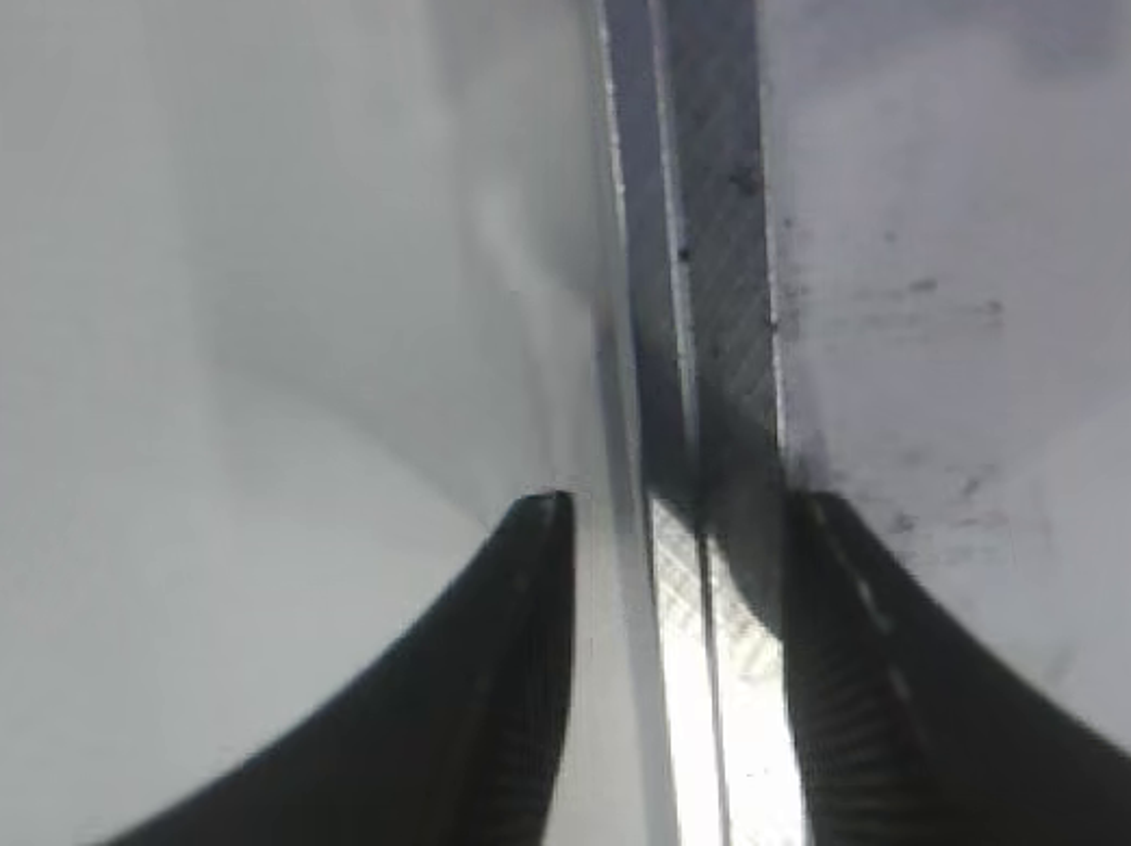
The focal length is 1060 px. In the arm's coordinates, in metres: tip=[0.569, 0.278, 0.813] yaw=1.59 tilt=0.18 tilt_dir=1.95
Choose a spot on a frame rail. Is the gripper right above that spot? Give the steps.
Frame rail: at (704, 131)
Where the gripper would land: (681, 593)
Error right in the image: about 0.002 m
Error up in the image: about 0.053 m
Image right, in the arm's axes = (cos(yaw), sin(yaw)) = (cos(1.59), sin(1.59)) = (-0.019, 1.000)
Image up, in the arm's axes = (-sin(yaw), cos(yaw)) = (-1.000, -0.019)
Move = error right * image right + error up * image up = 0.002 * (-0.019, 1.000) + 0.053 * (-1.000, -0.019) = (-0.053, 0.001) m
Target = tip + move = (0.569, 0.278) + (-0.053, 0.001) = (0.516, 0.279) m
Distance to move = sqrt((-0.053)^2 + 0.001^2) = 0.053 m
Lined up (within 0.02 m)? 0.053 >= 0.02, so no
